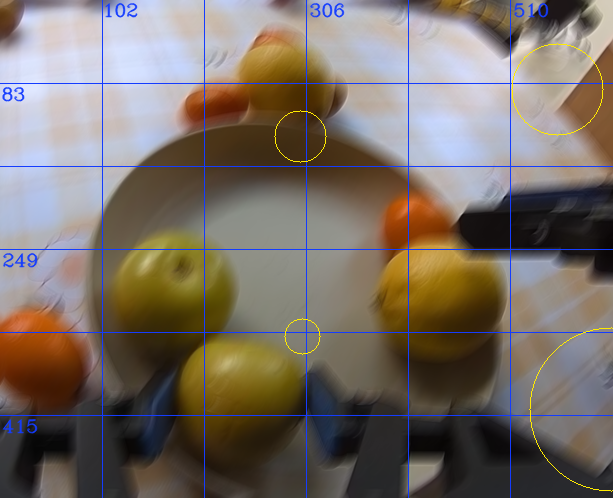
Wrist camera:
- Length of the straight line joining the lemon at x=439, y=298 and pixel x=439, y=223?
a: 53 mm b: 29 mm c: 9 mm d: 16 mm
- a
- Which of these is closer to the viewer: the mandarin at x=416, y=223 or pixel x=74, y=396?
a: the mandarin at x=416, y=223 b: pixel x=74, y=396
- b
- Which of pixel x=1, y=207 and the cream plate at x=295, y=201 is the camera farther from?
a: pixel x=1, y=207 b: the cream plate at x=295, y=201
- b
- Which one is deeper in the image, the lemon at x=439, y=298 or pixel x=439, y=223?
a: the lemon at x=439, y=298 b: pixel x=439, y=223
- b
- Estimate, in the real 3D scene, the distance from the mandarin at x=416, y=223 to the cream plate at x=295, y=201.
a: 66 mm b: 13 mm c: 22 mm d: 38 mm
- a
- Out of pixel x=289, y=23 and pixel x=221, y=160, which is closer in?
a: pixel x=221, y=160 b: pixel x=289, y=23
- a
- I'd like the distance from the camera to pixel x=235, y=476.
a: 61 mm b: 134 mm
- b
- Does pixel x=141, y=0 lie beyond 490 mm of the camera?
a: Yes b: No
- b
